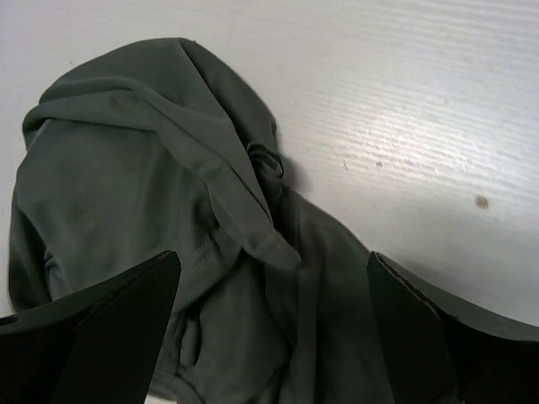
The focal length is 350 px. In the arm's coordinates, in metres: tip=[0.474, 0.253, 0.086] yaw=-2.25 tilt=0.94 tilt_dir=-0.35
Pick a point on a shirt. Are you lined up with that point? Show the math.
Shirt: at (162, 206)
Where the gripper would land if lowered vertically: (315, 248)
Offset right in the image ≈ -0.086 m
Offset up in the image ≈ 0.023 m
Image right, in the arm's axes = (cos(yaw), sin(yaw)) = (cos(-2.25), sin(-2.25)) = (-0.628, -0.778)
Image up, in the arm's axes = (-sin(yaw), cos(yaw)) = (0.778, -0.628)
Move = offset right × image right + offset up × image up = -0.086 × (-0.628, -0.778) + 0.023 × (0.778, -0.628) = (0.072, 0.052) m
Goal = tip + move = (0.474, 0.253) + (0.072, 0.052) = (0.546, 0.305) m
Distance to move = √(0.072² + 0.052²) = 0.089 m
Lined up (within 0.02 m)? 0.089 ≥ 0.02, so no
